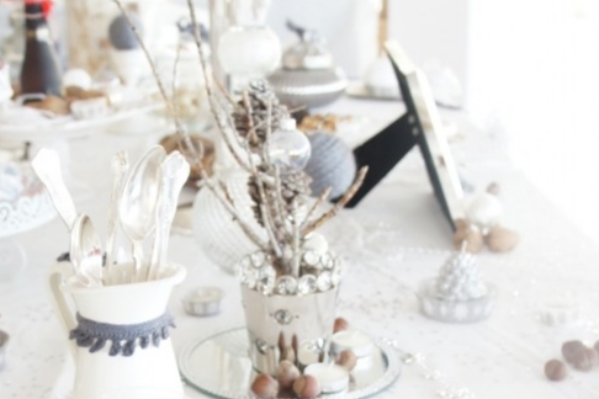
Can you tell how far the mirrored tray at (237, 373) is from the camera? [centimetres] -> 144.4 centimetres
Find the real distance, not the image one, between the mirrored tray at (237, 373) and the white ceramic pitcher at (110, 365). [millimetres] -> 264 millimetres
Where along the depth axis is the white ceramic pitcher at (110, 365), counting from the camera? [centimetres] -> 120.0 centimetres
